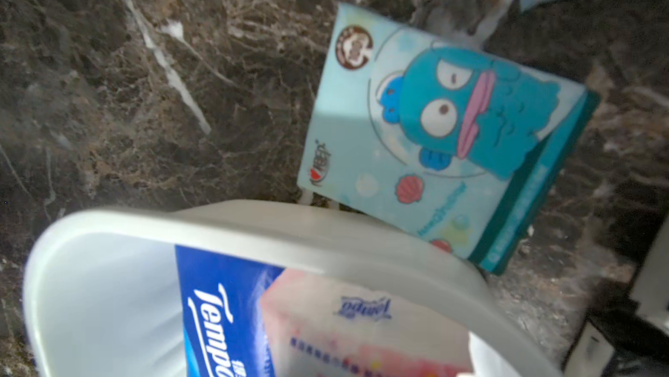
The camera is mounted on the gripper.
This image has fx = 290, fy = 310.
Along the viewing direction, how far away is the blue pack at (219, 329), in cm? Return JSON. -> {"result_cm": 11.1}
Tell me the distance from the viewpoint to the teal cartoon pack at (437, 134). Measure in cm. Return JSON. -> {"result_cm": 8.0}
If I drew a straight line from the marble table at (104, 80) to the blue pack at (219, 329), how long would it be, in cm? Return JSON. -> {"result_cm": 13.1}
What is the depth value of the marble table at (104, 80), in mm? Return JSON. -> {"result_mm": 143}
